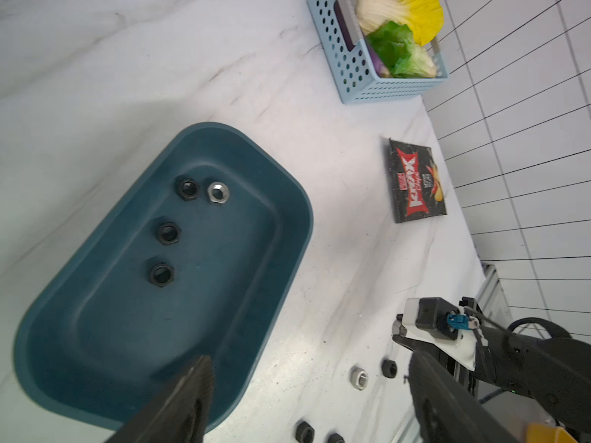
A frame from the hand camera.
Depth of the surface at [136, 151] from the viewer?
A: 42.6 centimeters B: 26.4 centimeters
B
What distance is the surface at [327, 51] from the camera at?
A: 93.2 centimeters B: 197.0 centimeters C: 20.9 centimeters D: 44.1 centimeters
D
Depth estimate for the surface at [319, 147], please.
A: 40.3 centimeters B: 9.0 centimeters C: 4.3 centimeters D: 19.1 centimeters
A
